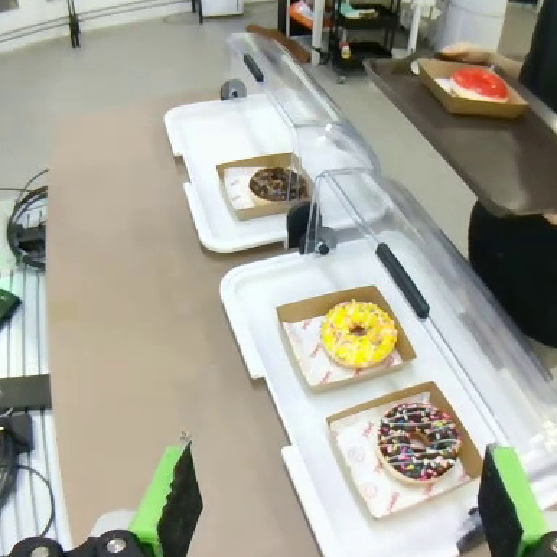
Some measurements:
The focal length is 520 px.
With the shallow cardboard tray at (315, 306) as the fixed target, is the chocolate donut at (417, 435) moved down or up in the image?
up
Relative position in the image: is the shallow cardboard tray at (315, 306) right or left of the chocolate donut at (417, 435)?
left
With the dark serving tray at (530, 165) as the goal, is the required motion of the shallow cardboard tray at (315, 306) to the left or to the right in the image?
right
